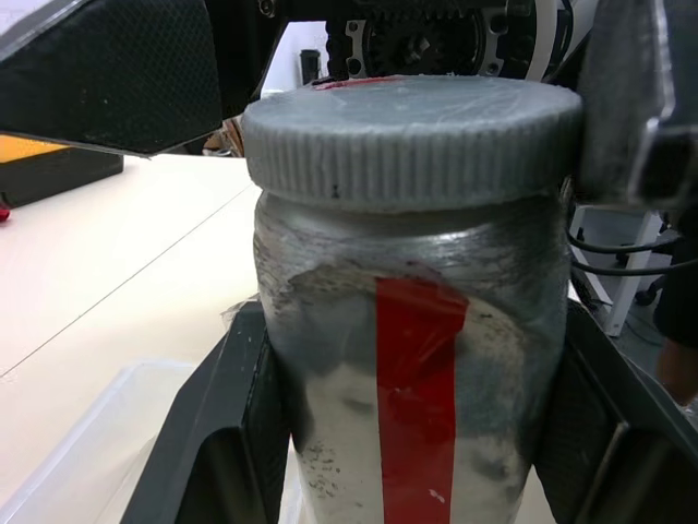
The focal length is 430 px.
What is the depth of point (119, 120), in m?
0.072
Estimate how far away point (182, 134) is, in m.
0.090
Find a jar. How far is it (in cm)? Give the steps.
Pixel: (409, 370)
Edges: (261, 300), (564, 300)
Size in the image = 564 - 261 = 303 px
Real size ≈ 4.5 cm
Distance from the camera = focal length · real size / size in the image = 430 · 4.5 / 303 = 6.4 cm
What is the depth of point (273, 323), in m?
0.068
